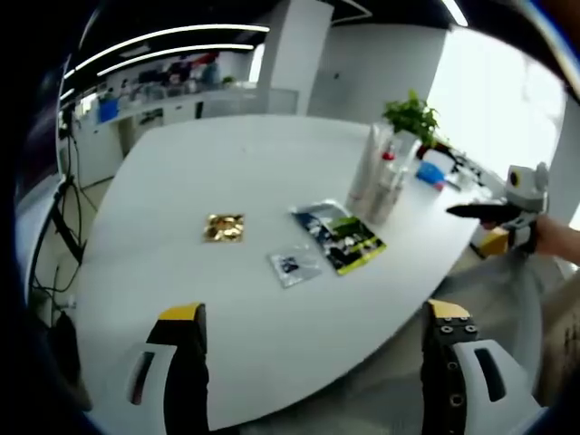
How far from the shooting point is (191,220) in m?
0.291

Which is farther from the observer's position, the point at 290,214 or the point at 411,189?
the point at 411,189

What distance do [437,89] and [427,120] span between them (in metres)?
1.576

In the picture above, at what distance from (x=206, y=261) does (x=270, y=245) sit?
10.1 centimetres

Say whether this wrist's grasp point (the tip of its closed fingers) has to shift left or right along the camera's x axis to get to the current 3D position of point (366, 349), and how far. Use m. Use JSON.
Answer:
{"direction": "right", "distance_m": 0.074}

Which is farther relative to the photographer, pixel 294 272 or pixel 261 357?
pixel 294 272

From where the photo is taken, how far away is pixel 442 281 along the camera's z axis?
0.305m

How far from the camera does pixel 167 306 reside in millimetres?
175

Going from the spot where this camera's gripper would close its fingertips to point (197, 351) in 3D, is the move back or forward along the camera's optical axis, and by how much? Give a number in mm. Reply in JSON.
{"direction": "back", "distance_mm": 65}

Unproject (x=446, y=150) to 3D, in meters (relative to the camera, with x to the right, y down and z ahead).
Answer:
(0.963, -0.502, 1.018)

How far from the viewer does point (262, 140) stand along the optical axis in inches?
25.10

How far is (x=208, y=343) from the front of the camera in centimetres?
16.2

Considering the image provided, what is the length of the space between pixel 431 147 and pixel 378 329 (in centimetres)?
112.0

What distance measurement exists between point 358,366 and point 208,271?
8.99 inches

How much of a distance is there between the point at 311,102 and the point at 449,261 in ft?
11.748

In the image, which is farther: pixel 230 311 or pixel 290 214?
pixel 290 214

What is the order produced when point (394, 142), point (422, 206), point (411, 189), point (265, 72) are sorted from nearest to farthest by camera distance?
point (394, 142) < point (422, 206) < point (411, 189) < point (265, 72)

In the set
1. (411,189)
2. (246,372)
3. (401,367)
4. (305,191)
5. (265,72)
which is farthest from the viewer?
(265,72)

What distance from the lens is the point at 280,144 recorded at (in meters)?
0.628

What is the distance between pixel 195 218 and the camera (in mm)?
296

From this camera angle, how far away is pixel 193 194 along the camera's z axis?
0.344m

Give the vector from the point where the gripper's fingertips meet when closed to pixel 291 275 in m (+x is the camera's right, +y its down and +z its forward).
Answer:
(-0.020, 0.022, 0.131)

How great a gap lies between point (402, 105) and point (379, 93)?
5.921 ft

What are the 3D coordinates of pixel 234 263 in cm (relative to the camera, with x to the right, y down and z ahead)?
(-10.3, 5.6, 25.1)

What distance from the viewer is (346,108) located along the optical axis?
8.654 feet

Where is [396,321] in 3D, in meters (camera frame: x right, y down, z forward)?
(0.124, 0.137, 0.224)

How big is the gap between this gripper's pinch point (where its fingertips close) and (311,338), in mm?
109
